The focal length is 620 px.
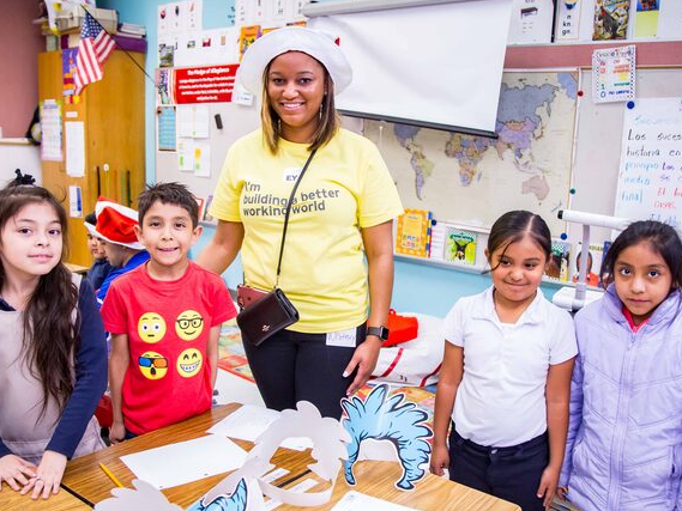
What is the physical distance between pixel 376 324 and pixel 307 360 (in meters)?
0.21

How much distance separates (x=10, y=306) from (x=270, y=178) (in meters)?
0.67

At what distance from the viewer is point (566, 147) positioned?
2.89 meters

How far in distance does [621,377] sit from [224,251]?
3.63 ft

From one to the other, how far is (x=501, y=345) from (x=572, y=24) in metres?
1.93

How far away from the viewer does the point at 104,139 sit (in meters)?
5.27

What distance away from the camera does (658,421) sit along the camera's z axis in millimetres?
1423

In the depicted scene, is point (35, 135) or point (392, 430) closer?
point (392, 430)

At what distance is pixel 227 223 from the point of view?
1774mm

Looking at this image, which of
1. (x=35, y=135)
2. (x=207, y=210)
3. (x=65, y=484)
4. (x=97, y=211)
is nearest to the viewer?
(x=65, y=484)

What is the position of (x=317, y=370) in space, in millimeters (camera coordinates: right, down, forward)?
(-61, 295, 1576)

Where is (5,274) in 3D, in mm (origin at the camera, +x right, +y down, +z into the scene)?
(-760, 44, 1409)

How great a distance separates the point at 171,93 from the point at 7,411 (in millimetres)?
4100

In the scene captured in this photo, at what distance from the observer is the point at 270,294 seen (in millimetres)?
1537

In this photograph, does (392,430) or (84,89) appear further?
(84,89)

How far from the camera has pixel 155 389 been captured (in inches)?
63.1

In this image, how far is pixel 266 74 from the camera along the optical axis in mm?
1586

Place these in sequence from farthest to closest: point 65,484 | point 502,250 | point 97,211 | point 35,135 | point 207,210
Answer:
point 35,135
point 207,210
point 97,211
point 502,250
point 65,484

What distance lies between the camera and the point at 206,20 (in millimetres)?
4713

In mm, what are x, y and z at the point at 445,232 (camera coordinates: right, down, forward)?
(569, -123, 3358)

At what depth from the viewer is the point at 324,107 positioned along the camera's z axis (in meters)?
1.61

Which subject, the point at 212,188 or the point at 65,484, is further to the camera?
the point at 212,188

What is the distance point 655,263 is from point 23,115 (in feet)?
20.3
